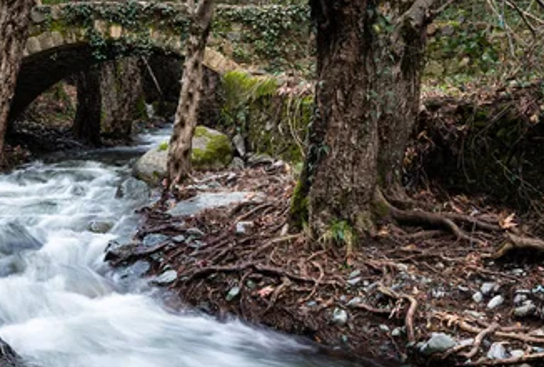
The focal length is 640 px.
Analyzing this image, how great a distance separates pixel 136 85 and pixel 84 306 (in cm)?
1050

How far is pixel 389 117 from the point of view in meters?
5.32

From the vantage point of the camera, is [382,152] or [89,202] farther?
[89,202]

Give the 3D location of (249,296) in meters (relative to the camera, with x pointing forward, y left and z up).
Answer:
(4.75, 0.17, -0.83)

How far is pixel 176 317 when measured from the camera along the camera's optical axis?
484cm

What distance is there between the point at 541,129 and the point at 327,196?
1783 millimetres

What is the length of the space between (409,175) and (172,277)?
234cm

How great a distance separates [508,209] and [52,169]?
7.80 metres

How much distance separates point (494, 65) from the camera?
5.70 metres

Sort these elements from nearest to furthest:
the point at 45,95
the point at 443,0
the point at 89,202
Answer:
1. the point at 443,0
2. the point at 89,202
3. the point at 45,95

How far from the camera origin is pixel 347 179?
4.97m

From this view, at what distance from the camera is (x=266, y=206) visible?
627 cm

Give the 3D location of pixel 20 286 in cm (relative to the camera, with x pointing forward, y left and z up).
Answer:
(539, 216, -88)

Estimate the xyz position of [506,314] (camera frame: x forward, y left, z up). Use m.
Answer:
(4.11, -1.44, -0.80)

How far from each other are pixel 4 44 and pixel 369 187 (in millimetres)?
6904

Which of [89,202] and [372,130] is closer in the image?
[372,130]

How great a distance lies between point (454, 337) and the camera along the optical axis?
3.98 metres

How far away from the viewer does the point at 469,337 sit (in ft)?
13.0

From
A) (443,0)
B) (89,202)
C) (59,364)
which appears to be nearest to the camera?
(59,364)

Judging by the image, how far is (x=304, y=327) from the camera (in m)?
4.46

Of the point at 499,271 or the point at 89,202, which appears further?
the point at 89,202

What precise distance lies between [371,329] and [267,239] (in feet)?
4.58

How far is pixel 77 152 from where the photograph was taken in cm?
1298
